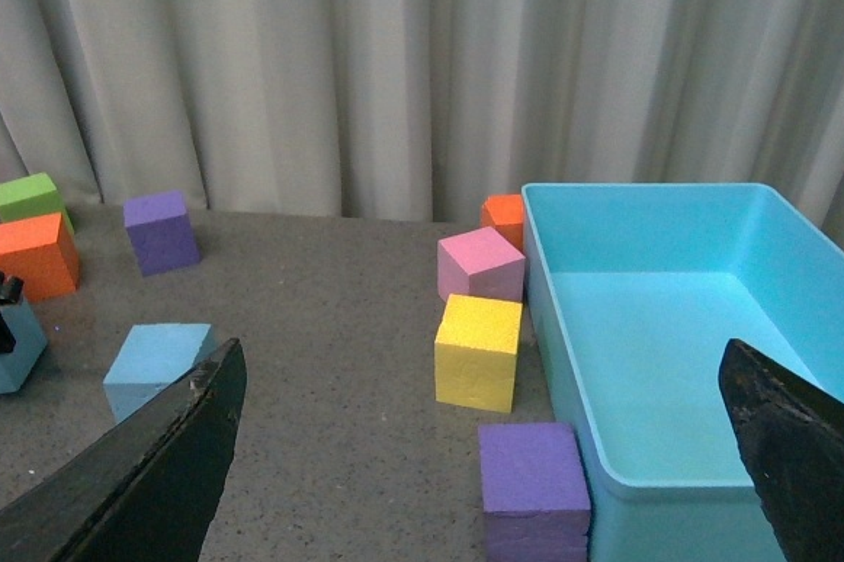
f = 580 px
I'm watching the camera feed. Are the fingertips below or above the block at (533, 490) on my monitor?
above
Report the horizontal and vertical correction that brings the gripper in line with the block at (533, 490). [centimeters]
right 5.3, down 21.8
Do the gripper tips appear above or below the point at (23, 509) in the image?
above
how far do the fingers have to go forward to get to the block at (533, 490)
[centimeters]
12.8
